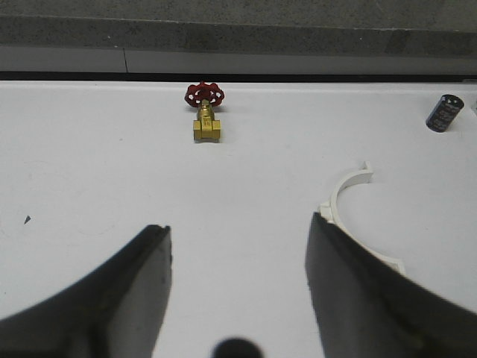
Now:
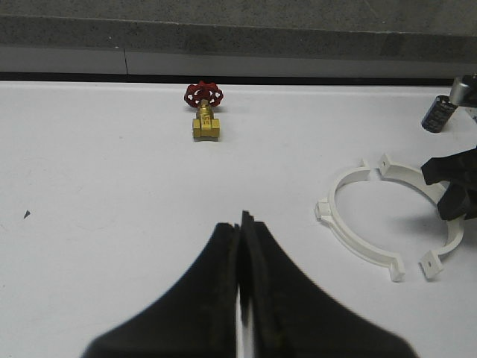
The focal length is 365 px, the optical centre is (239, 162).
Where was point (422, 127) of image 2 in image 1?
[426, 126]
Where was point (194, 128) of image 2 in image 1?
[195, 130]
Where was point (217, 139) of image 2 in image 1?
[218, 141]
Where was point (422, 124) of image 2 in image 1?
[427, 124]
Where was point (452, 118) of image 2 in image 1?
[458, 117]
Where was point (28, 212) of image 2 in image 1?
[29, 218]
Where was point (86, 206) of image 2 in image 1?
[86, 211]
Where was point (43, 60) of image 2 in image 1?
[42, 60]
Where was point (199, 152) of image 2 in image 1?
[199, 154]
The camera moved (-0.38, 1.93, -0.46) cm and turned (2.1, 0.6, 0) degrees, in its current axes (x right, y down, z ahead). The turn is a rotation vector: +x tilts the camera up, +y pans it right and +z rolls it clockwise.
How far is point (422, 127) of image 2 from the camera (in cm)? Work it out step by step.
Same point in image 1: (426, 126)
Lens distortion: small
With the camera's turn undone = (426, 126) rotated by (-2.1, -0.6, 0) degrees = (421, 140)
Disparity in y = 140 - 127 = 13 px
Pixels from centre = 140 - 162 = -22 px
Depth = (focal length · move down - pixels from centre · move ahead) / disparity = (365 · 1.93 - (-22) · (-0.46)) / 13 = (704.45 - 10.12) / 13 = 694.33 / 13 = 53.4 cm
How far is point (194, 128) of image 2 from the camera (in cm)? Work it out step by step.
Same point in image 1: (195, 130)
Lens distortion: small
With the camera's turn undone = (195, 130) rotated by (-2.1, -0.6, 0) degrees = (191, 143)
Disparity in y = 143 - 128 = 15 px
Pixels from centre = 143 - 162 = -19 px
Depth = (focal length · move down - pixels from centre · move ahead) / disparity = (365 · 1.93 - (-19) · (-0.46)) / 15 = (704.45 - 8.74) / 15 = 695.71 / 15 = 46.4 cm
